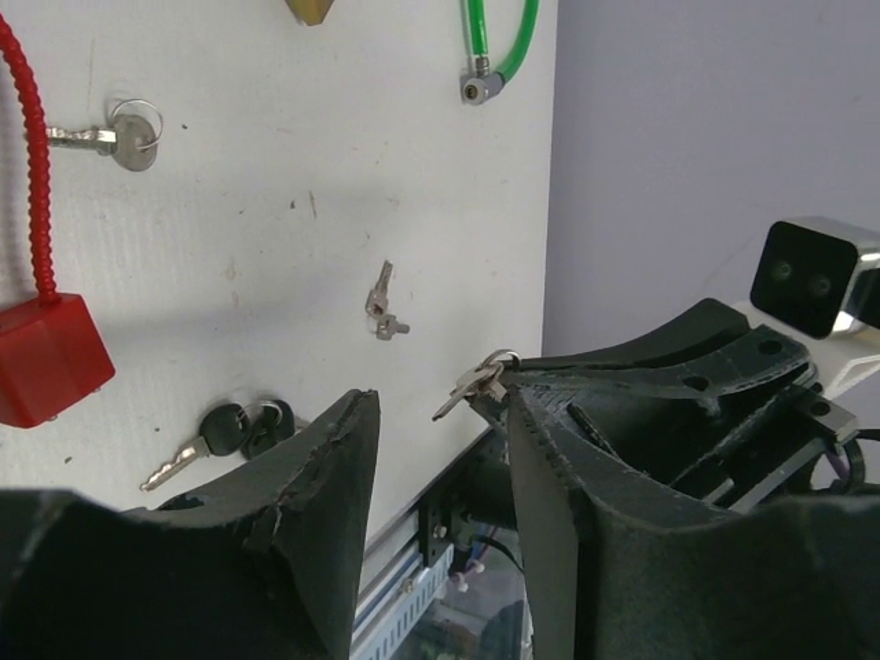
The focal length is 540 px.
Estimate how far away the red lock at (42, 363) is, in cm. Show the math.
Physical span ≈ 3.5 cm
Opposite edges: (17, 305), (63, 409)
Apparent span = √((63 − 17)² + (409 − 305)²) = 114 px
Depth = focal length × physical span ÷ apparent span = 540 × 3.5 ÷ 114 = 16.6 cm
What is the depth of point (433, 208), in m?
0.418
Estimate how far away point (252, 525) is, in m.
0.059
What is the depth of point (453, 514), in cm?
49.8
